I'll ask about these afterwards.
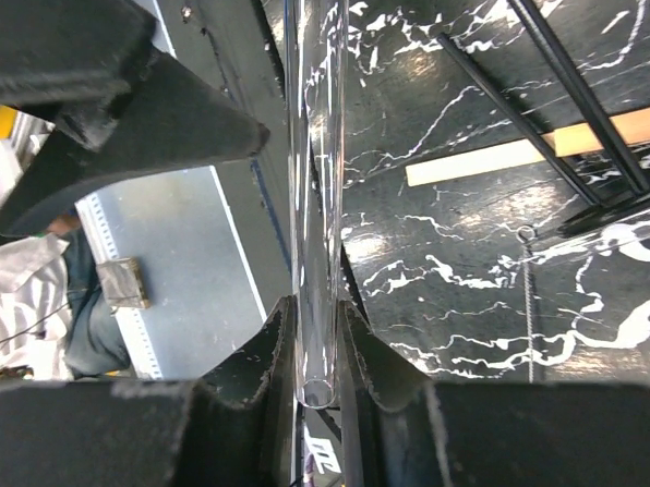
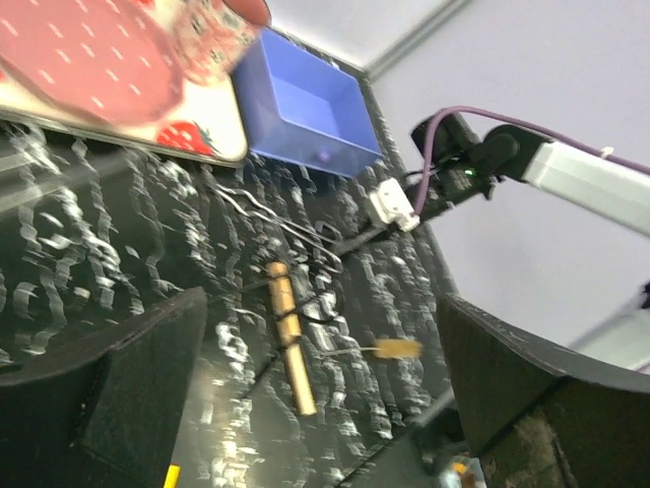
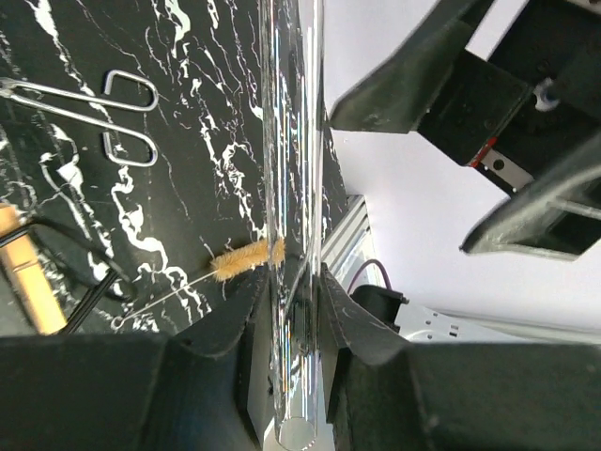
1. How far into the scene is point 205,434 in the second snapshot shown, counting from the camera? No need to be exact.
36 cm
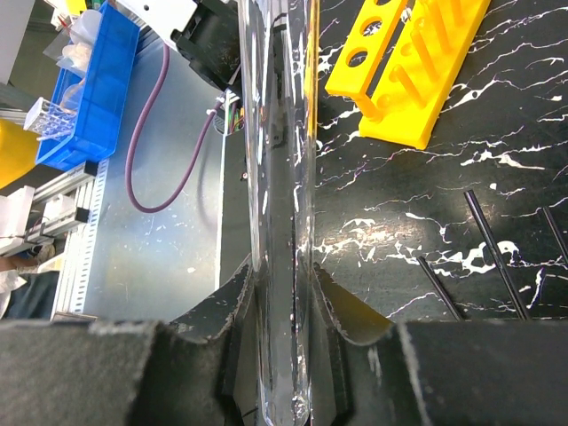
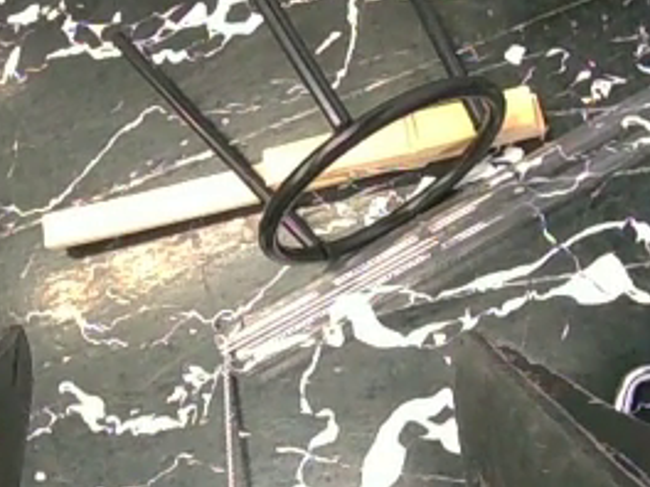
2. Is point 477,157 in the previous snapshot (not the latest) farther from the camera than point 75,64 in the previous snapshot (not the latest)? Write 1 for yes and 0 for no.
0
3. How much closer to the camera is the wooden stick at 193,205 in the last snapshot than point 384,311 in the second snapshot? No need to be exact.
29 cm
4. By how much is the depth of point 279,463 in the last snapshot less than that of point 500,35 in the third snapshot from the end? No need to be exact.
19 cm
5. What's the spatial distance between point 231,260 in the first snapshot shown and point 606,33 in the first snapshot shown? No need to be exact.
36 cm
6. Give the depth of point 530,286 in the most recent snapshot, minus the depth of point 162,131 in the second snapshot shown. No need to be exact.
-14 cm
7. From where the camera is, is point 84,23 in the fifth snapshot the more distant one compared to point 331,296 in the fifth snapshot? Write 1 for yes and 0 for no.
1
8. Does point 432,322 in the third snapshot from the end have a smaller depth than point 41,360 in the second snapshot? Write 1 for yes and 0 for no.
0
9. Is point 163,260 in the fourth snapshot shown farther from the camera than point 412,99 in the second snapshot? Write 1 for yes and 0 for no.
0
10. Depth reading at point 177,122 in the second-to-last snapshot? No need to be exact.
62 cm
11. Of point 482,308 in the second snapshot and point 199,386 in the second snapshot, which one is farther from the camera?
Point 482,308 in the second snapshot
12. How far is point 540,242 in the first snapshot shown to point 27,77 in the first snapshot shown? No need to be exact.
23 cm
